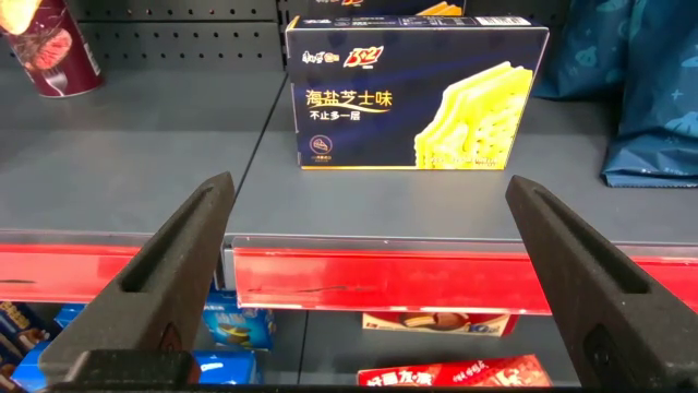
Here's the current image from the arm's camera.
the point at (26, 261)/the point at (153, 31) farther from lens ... The point at (153, 31)
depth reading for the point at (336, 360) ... 60 cm
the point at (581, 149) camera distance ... 32 cm
